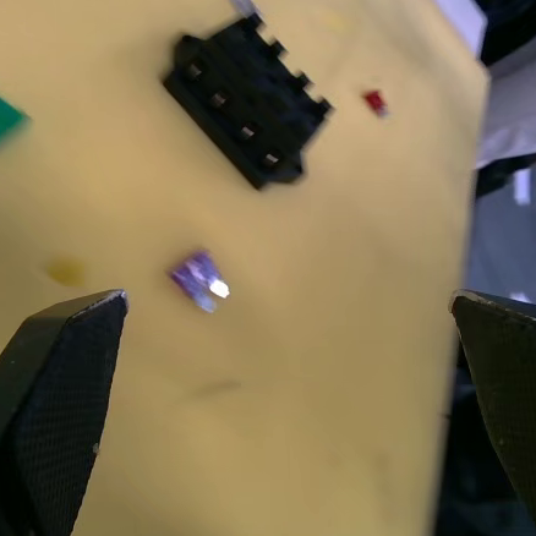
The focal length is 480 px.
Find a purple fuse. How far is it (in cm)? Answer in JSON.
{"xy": [201, 279], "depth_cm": 18.2}
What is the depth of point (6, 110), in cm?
15.5
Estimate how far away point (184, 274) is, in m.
0.18
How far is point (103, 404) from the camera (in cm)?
8.8
